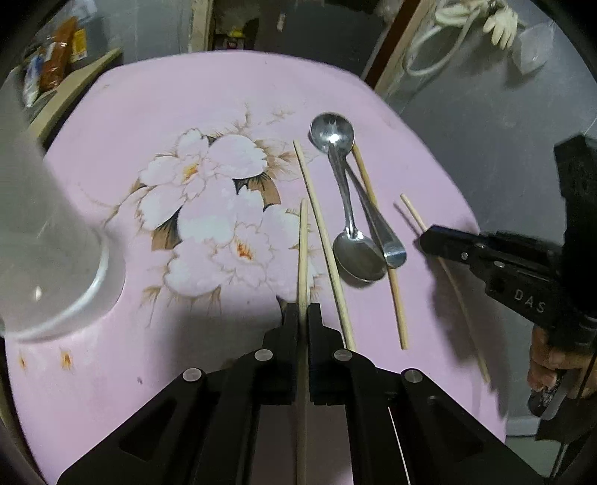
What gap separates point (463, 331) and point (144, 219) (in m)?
0.278

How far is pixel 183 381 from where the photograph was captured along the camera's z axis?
2.46 inches

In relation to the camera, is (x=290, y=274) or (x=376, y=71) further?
(x=376, y=71)

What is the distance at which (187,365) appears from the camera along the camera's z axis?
108mm

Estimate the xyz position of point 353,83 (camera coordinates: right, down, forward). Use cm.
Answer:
(9.4, -29.6, 31.7)

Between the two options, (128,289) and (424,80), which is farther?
(424,80)

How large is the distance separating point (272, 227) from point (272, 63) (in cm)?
31.3

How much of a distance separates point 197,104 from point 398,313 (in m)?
0.286

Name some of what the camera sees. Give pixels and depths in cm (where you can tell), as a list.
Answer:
- translucent cup (49, 243)
- pale wooden chopstick (303, 243): 15.7 cm
- pink table (149, 111): 18.2 cm
- white cord (447, 37)

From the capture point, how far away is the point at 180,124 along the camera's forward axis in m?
0.182

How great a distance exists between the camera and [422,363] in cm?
14.0

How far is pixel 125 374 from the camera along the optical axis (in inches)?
3.70

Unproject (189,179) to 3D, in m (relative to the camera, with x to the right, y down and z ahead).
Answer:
(-0.086, -0.056, 0.158)

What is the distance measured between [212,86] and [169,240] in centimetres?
21.9

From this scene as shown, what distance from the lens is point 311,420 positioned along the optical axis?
98mm

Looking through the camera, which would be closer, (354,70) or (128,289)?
(128,289)

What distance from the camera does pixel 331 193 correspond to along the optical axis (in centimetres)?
18.4

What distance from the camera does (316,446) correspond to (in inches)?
3.75
